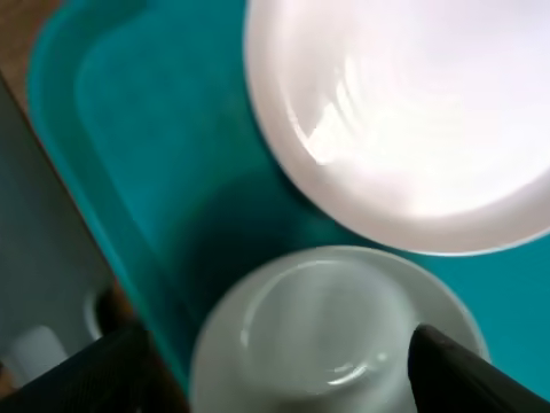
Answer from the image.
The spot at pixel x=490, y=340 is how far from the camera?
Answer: around 19.3 centimeters
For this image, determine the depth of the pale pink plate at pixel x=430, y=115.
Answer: around 18.2 centimeters
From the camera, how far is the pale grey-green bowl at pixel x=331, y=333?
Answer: around 19.6 centimeters
